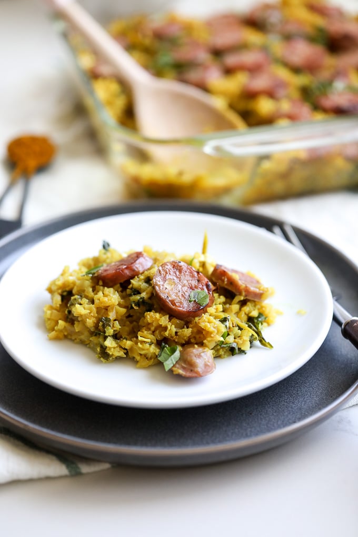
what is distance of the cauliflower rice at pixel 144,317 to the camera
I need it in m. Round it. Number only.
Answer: 0.46
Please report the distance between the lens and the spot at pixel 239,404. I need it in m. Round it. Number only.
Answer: 0.44
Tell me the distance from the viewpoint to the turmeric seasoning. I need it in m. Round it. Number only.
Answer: 0.74
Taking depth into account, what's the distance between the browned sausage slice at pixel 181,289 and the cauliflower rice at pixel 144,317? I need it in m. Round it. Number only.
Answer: 0.02
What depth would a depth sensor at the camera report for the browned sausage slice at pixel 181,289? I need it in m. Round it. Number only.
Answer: 0.46
